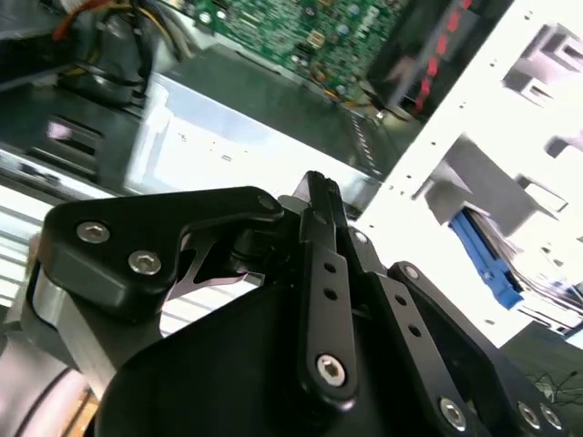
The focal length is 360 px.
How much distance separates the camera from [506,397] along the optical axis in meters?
0.079

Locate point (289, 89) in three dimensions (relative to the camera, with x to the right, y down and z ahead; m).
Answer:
(-0.001, -0.107, 0.303)

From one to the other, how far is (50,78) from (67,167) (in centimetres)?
14.4

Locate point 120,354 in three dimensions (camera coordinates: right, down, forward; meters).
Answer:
(-0.032, 0.026, 0.067)

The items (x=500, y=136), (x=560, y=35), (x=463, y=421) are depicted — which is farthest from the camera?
(x=500, y=136)

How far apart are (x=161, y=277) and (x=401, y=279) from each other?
74 mm

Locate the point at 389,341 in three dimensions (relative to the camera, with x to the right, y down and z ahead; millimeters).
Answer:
(22, 28, 81)

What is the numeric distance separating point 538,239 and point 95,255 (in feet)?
0.921

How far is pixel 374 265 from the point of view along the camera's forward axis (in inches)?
4.46

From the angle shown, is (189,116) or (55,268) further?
(189,116)

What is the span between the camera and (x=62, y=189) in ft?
0.715

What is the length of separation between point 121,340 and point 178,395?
21 millimetres

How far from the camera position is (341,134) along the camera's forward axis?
0.260 m

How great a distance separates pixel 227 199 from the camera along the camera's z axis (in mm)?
107

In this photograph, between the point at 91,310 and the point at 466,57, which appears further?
the point at 466,57

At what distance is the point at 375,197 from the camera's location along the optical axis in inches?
8.20

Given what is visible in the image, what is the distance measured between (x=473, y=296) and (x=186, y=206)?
1.577 feet

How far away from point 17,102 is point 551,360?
2.240 metres

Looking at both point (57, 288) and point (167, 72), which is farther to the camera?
point (167, 72)

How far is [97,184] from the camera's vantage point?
0.725 ft

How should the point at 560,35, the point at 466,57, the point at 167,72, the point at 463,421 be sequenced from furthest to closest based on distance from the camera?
the point at 560,35 > the point at 167,72 > the point at 466,57 > the point at 463,421

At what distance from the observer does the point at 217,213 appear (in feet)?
0.325

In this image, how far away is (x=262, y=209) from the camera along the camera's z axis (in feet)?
0.369
